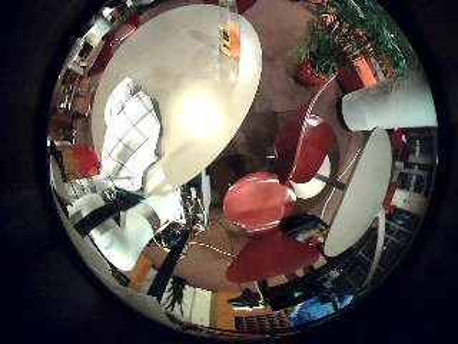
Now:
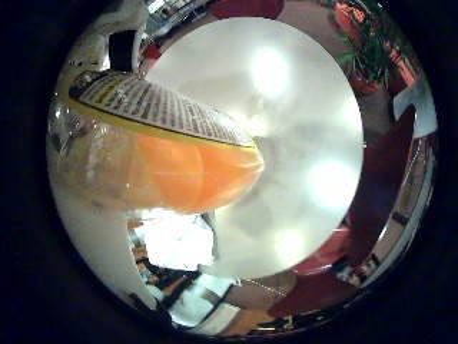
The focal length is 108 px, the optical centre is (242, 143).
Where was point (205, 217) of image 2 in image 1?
[156, 115]
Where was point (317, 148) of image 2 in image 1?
[227, 70]
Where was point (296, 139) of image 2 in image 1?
[217, 65]
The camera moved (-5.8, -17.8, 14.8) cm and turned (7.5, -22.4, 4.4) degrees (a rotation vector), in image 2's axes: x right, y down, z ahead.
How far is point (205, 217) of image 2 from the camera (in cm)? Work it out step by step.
In image 1: (156, 115)
Lens distortion: too large to triangulate
Depth by eye ≈ 18.9 cm
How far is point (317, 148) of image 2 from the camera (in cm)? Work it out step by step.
In image 1: (227, 70)
Lens distortion: too large to triangulate
Depth by eye ≈ 14.2 cm
